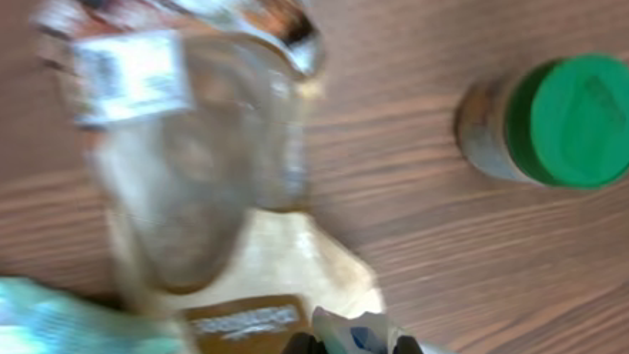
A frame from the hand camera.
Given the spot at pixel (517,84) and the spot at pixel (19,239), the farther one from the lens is the spot at pixel (19,239).
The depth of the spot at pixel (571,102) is 21.4 centimeters.
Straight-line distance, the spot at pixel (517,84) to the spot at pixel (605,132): 4.9 centimeters.
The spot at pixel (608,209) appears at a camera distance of 31.3 centimeters.
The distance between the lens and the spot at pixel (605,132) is 21.8 centimeters.
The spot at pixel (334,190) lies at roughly 28.9 centimeters from the camera.
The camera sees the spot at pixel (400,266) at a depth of 29.8 centimeters.
